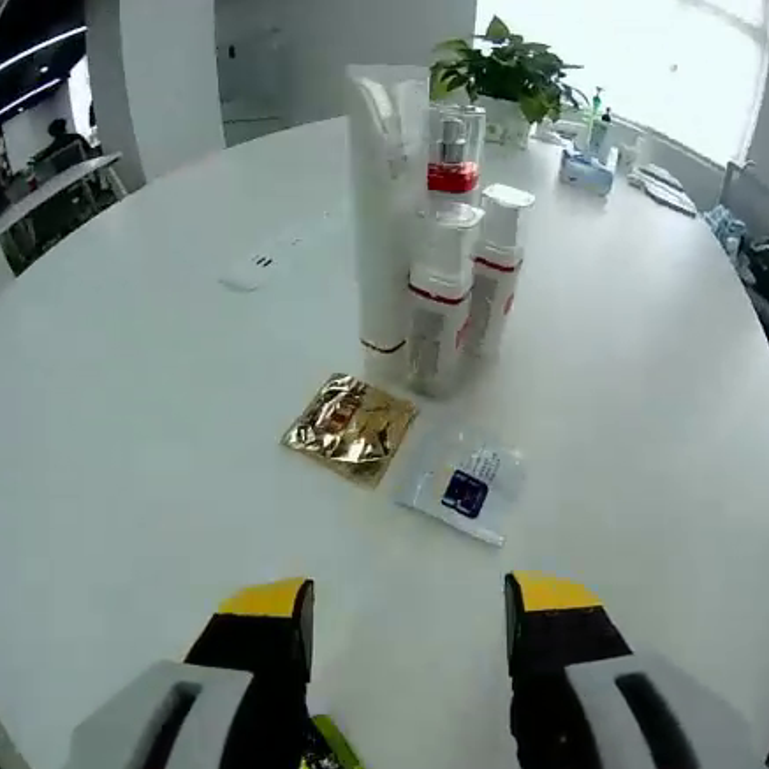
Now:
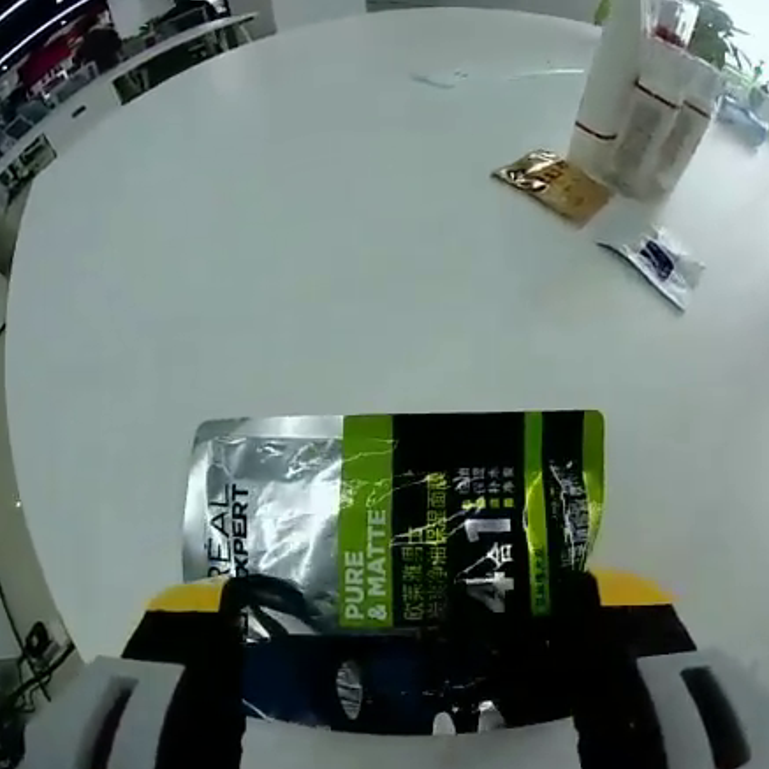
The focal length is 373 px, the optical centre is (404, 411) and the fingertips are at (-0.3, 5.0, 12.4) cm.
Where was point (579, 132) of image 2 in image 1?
[366, 350]
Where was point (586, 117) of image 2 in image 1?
[368, 332]
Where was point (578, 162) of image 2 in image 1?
[375, 377]
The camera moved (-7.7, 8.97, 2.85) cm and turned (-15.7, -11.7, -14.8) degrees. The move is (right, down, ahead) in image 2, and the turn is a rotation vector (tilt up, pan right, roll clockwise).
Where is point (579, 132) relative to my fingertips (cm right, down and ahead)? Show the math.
Same point in image 1: (366, 350)
Lens distortion: too large to triangulate
Depth by eye ≈ 17.0 cm
Right of the camera ≈ 11.4 cm
Down from the camera ≈ -18.0 cm
From the fingertips = (right, down, depth) - fingertips = (11.4, -18.0, 17.0) - (-0.3, 5.0, 12.4) = (11.7, -23.0, 4.6) cm
Is that point where the fingertips would close? no
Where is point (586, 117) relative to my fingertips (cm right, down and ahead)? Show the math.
Same point in image 1: (368, 332)
Lens distortion: too large to triangulate
Depth by eye ≈ 15.6 cm
Right of the camera ≈ 11.4 cm
Down from the camera ≈ -18.4 cm
From the fingertips = (right, down, depth) - fingertips = (11.4, -18.4, 15.6) - (-0.3, 5.0, 12.4) = (11.7, -23.4, 3.2) cm
Is that point where the fingertips would close? no
